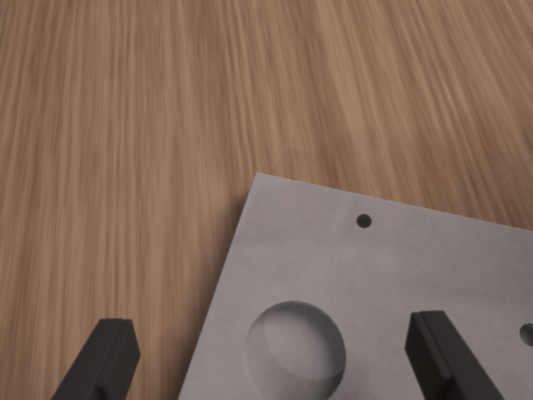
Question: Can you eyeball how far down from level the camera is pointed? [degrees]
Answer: 66

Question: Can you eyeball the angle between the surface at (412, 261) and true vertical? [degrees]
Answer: 90

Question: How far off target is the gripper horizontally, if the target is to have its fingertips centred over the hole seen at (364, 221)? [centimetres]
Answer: 5

